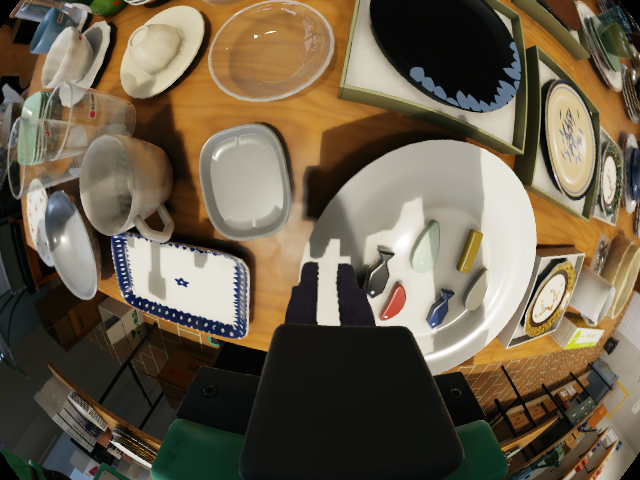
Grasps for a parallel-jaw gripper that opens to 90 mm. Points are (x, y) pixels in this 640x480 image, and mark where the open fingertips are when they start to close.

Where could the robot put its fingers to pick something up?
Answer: [[454, 246], [479, 252]]

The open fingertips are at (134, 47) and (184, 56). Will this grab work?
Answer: Yes

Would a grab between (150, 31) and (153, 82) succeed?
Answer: Yes

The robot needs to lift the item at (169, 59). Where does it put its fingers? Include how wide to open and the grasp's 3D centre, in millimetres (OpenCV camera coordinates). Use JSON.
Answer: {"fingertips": [[162, 72], [171, 21]], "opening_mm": 68, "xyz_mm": [-156, -198, 138]}

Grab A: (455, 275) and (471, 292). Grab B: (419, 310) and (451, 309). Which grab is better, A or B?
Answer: B

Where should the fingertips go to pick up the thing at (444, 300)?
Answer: [[422, 306], [452, 307]]

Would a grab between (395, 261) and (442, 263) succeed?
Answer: Yes

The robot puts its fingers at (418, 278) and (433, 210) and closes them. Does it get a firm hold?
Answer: Yes

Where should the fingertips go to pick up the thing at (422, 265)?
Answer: [[400, 245], [444, 245]]

